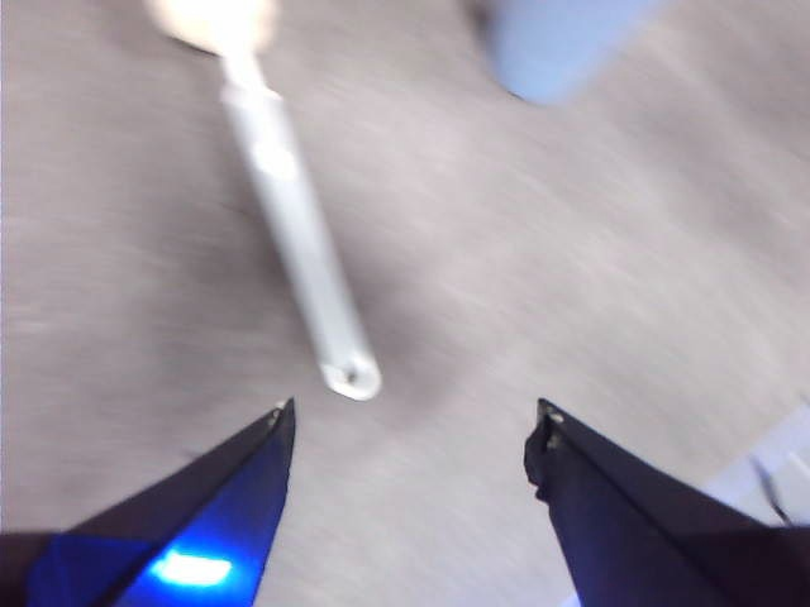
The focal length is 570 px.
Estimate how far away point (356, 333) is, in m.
0.28
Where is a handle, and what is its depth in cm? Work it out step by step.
Pixel: (266, 135)
Endpoints: (246, 84), (361, 399)
Size in the image = sqrt((361 - 246)**2 + (399 - 84)**2) = 335 px
Physical size ~ 17.5 cm
Depth = focal length * physical size / size in the image = 570 * 17.5 / 335 = 29.8 cm
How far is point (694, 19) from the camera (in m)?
0.39
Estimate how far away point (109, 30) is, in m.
0.31
